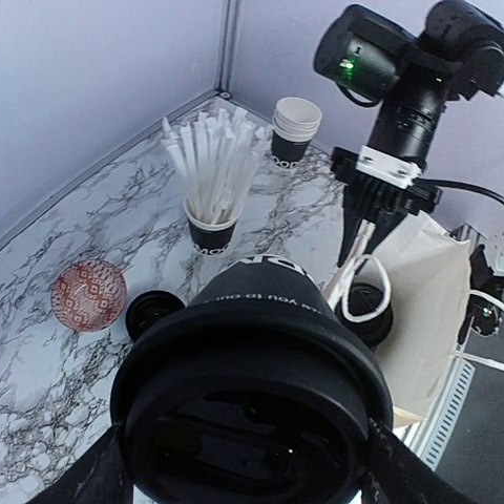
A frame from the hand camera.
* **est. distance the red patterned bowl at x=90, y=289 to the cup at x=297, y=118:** 0.475 metres.
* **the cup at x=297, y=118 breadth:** 0.076 metres.
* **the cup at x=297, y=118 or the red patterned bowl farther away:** The cup.
